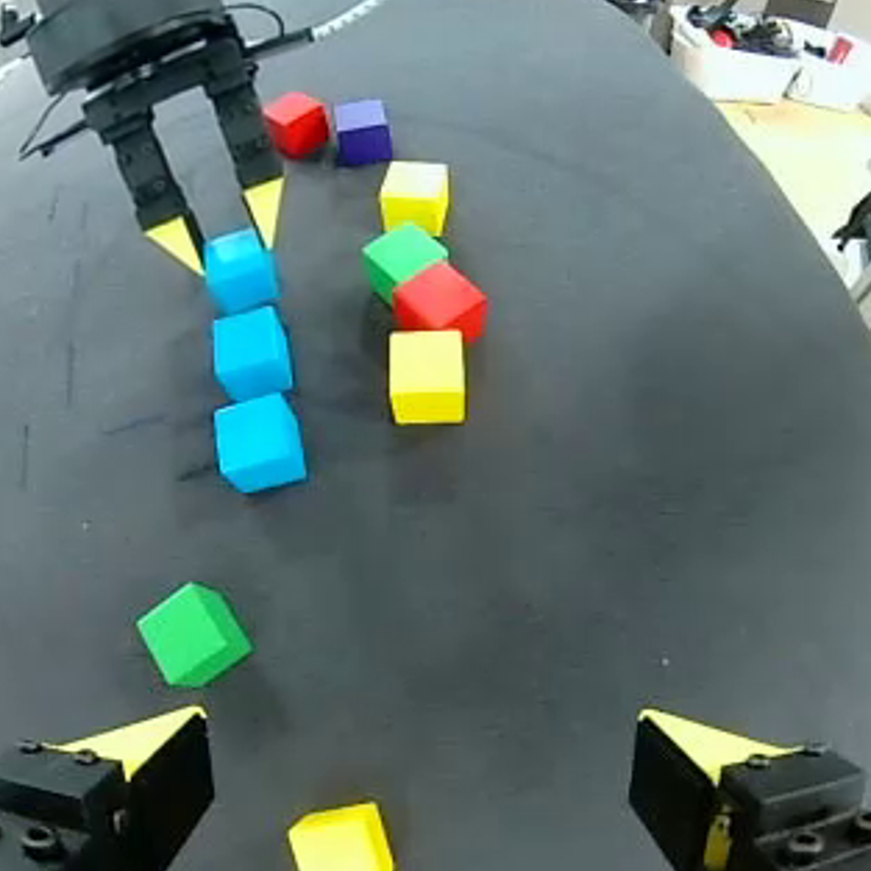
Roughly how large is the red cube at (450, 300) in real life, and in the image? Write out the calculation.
True size ~ 4.2 cm
Opposite edges: (396, 291), (489, 307)
Apparent size = sqrt((489 - 396)**2 + (307 - 291)**2) = 94 px
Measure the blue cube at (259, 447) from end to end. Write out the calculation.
True size ~ 3.8 cm
Opposite edges: (248, 403), (270, 489)
Apparent size = sqrt((270 - 248)**2 + (489 - 403)**2) = 89 px
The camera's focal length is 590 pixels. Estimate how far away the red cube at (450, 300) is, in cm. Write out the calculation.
Distance = focal length * true size / apparent size = 590 * 4.2 / 94 = 26.4 cm
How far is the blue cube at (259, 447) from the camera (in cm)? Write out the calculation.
Distance = focal length * true size / apparent size = 590 * 3.8 / 89 = 25.2 cm
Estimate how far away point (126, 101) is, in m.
0.191
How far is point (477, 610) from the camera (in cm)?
23.7
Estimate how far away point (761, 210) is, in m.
0.293
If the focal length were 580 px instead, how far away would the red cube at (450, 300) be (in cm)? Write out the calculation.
Distance = focal length * true size / apparent size = 580 * 4.2 / 94 = 25.9 cm
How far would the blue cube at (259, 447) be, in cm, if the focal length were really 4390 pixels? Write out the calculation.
Distance = focal length * true size / apparent size = 4390 * 3.8 / 89 = 187.4 cm
